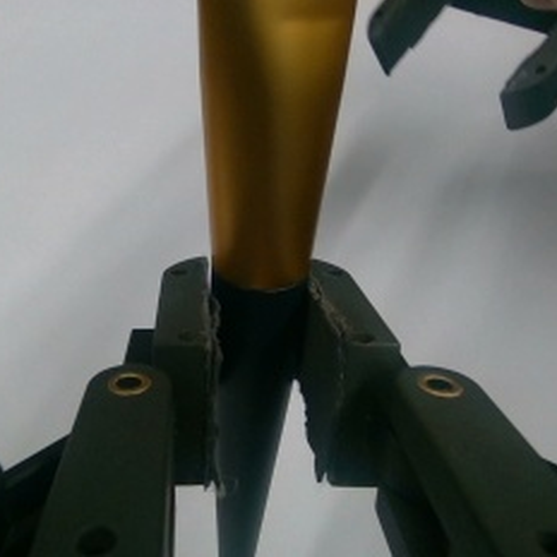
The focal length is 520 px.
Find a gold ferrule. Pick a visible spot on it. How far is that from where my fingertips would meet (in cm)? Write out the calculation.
Where the fingertips would meet: at (251, 303), depth ≈ 11.4 cm
Gold ferrule: at (274, 22), depth ≈ 6.5 cm
Ahead = object depth - fingertip depth = 6.5 - 11.4 = -4.9 cm
Right of the fingertips ≈ -0.1 cm
Down from the fingertips ≈ -3.8 cm
Distance = sqrt(ahead^2 + right^2 + down^2) = sqrt((-4.9)^2 + (-0.1)^2 + (-3.8)^2) = 6.2 cm
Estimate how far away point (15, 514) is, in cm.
6.3
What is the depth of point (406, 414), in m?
0.07
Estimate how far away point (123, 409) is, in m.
0.07
